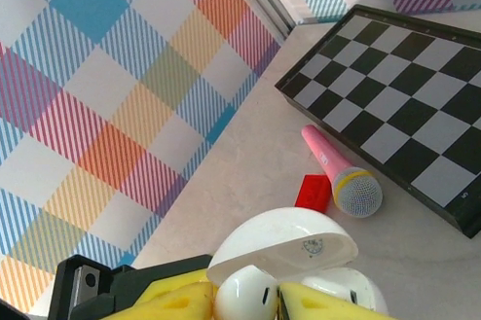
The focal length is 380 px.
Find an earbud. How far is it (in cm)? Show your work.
Pixel: (247, 297)
Endpoints: (219, 288), (274, 318)
Span in the image = √((274 - 219)² + (318 - 288)²) = 63 px
Physical span ≈ 1.4 cm
Distance = focal length · physical span / span in the image = 380 · 1.4 / 63 = 8.4 cm
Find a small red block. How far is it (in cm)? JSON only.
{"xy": [314, 195], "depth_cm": 46.0}
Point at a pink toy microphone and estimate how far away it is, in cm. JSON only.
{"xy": [357, 195], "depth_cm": 40.3}
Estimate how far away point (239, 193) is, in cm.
58.3
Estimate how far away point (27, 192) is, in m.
0.590
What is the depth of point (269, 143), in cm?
60.4
